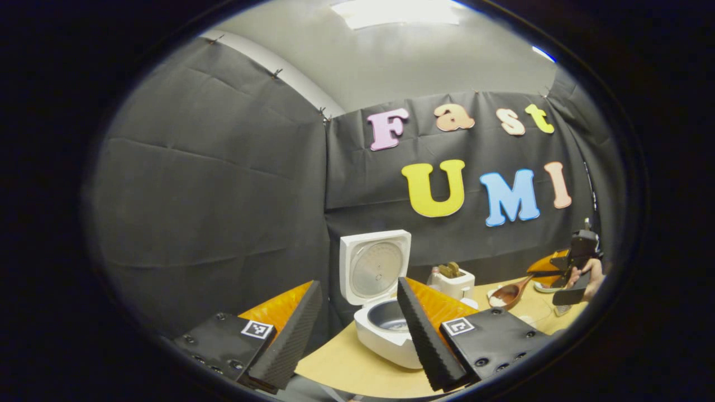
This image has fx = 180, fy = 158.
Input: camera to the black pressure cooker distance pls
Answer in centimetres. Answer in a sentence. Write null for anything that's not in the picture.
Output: null
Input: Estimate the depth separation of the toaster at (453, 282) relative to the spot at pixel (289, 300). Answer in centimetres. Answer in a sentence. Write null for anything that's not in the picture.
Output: Measured from the camera, the toaster at (453, 282) sits behind the spot at pixel (289, 300) by 47.5 cm.
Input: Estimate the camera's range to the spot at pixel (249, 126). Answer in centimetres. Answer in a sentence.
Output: The scene depth at the spot at pixel (249, 126) is 64.0 cm.
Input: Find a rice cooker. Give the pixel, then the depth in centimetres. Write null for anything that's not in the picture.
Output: (385, 329), 35.9 cm
